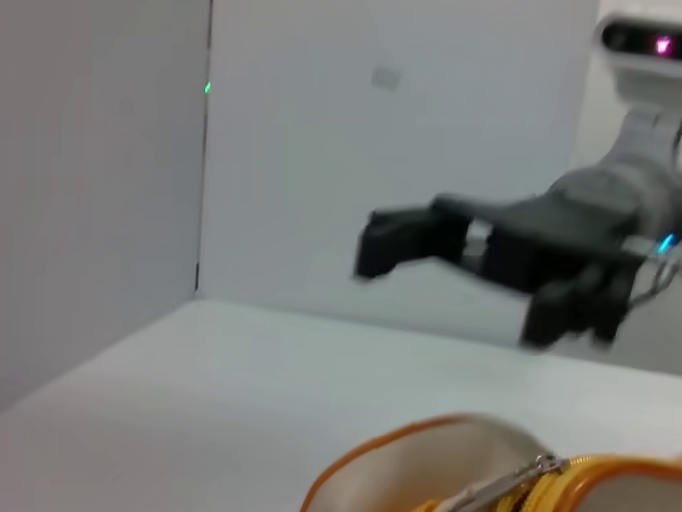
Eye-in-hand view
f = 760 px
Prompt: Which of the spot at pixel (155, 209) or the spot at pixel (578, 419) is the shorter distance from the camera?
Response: the spot at pixel (578, 419)

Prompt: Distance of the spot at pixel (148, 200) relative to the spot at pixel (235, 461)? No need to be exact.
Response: 13 inches

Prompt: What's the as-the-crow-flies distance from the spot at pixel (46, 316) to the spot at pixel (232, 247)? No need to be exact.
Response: 12 inches

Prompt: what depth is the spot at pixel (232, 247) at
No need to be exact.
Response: 36 inches

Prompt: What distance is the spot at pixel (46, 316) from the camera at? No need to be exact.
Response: 25 inches

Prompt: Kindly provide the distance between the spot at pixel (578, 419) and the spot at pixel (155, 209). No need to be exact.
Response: 18 inches

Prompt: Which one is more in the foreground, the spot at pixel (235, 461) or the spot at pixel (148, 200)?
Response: the spot at pixel (235, 461)

